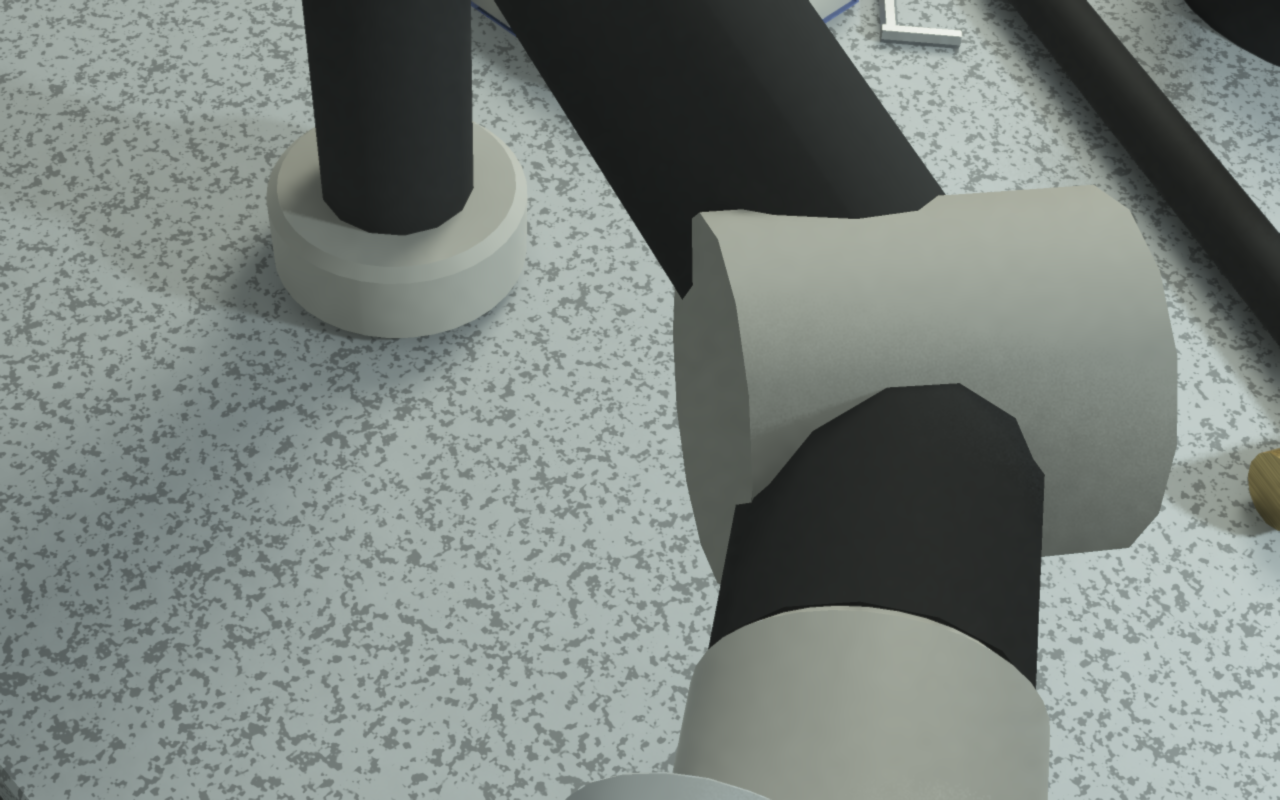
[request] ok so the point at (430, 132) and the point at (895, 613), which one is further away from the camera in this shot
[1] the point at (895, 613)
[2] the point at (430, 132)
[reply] 2
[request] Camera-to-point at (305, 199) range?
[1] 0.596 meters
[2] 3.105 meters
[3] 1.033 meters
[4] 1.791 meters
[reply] 1
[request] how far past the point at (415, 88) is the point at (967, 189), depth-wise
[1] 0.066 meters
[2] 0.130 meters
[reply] 2
